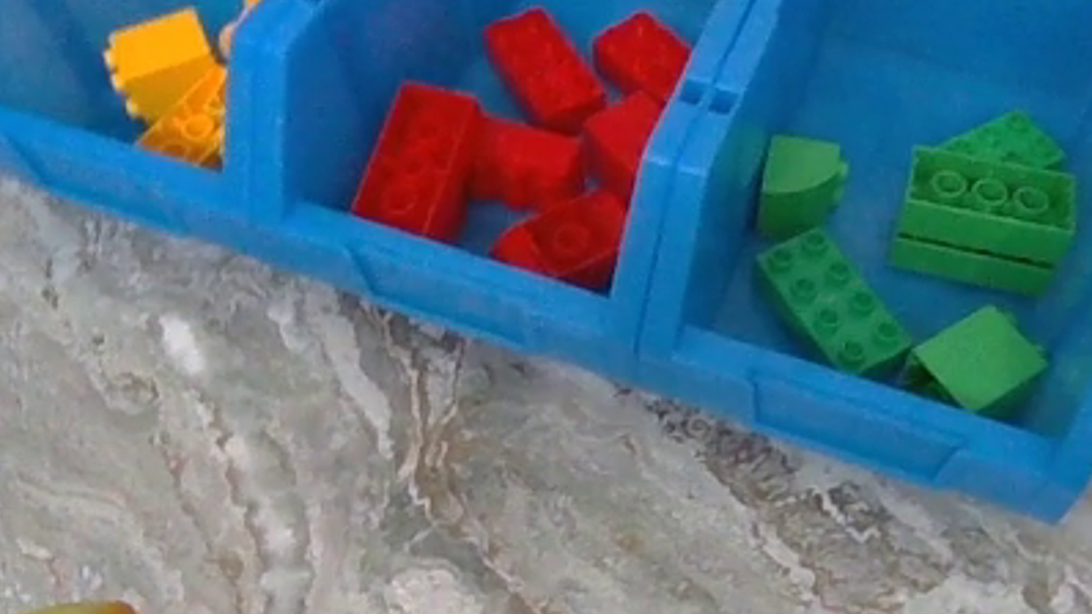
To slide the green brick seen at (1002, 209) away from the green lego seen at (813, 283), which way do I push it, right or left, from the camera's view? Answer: Right
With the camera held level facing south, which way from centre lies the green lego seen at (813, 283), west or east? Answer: West
